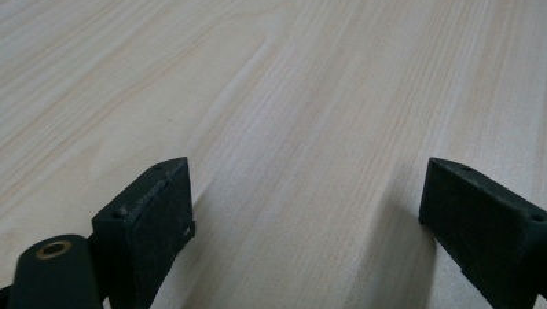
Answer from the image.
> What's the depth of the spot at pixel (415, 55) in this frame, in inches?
5.5
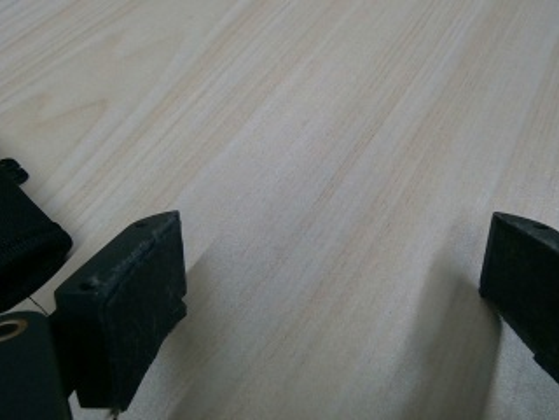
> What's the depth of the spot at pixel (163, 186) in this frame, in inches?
4.8
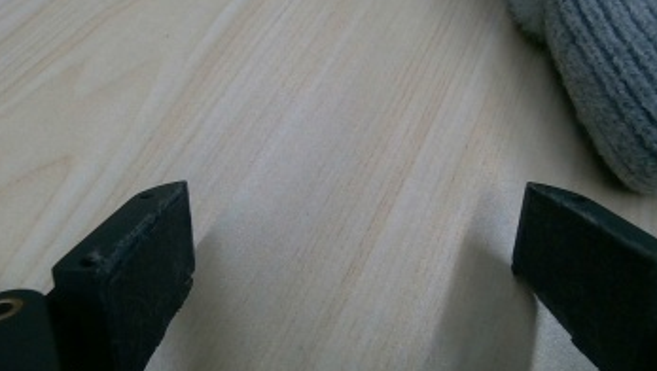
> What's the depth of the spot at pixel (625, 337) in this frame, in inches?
2.6
